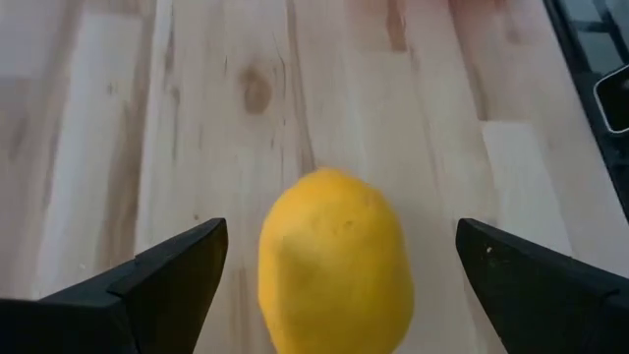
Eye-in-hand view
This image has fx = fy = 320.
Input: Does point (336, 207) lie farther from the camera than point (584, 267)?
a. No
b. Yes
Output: b
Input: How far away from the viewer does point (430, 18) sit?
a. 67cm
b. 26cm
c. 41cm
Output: b
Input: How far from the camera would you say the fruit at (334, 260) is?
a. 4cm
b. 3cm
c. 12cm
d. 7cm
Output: c
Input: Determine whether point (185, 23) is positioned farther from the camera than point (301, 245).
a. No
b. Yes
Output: b
